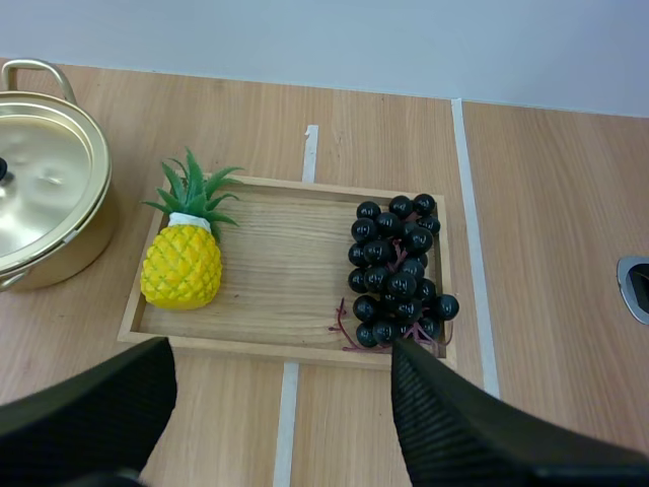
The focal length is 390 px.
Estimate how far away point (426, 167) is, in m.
0.410
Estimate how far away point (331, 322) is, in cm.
32.7
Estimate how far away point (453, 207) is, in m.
0.391
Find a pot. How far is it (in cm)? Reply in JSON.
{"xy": [57, 200], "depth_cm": 29.0}
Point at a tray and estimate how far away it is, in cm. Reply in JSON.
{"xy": [287, 266], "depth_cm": 34.5}
